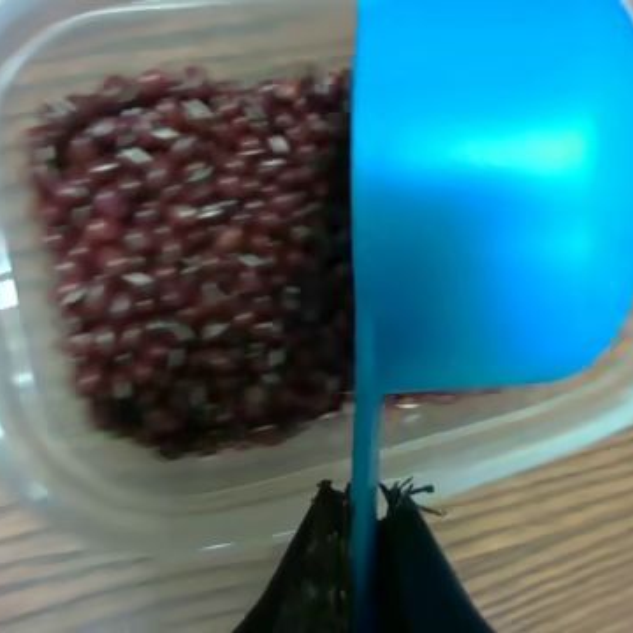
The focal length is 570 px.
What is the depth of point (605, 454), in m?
0.211
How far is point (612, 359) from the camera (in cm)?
21.3
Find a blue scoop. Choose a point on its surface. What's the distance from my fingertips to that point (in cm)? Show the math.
Where the fingertips would meet: at (379, 523), depth ~ 9.5 cm
Blue scoop: at (498, 194), depth ~ 9.0 cm
Ahead = object depth - fingertip depth = 9.0 - 9.5 = -0.5 cm
Right of the fingertips ~ 1.9 cm
Down from the fingertips ~ -5.4 cm
Straight-line distance = sqrt(ahead**2 + right**2 + down**2) = sqrt((-0.5)**2 + 1.9**2 + (-5.4)**2) = 5.7 cm
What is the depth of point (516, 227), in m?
0.091
